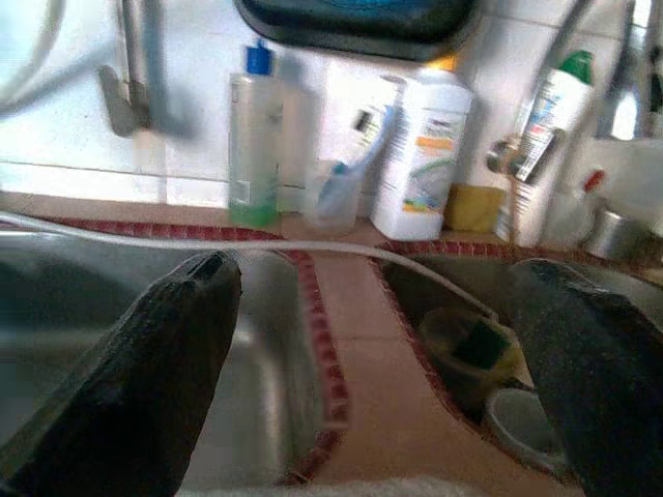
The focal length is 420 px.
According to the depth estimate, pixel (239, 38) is 48.0 cm from the camera.
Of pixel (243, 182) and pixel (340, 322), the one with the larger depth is pixel (243, 182).
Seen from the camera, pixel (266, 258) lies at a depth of 47.7 cm.
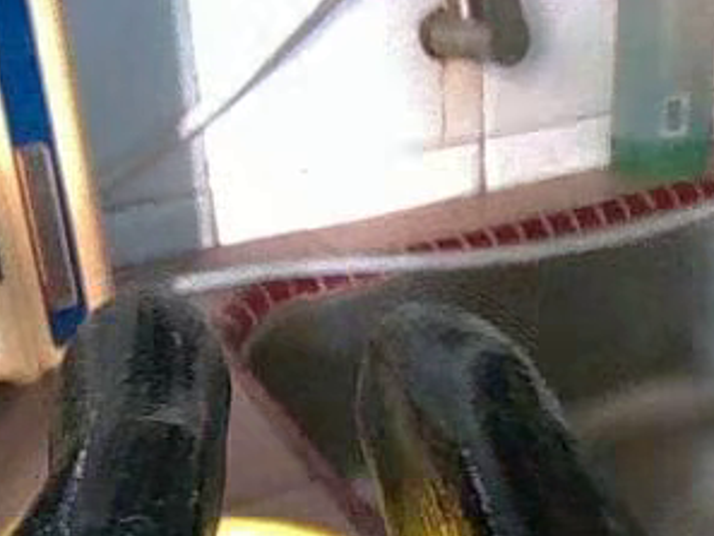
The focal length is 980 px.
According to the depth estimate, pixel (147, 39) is 55.4 cm from the camera.
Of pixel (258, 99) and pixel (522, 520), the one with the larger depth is pixel (258, 99).
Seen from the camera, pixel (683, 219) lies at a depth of 63.6 cm.
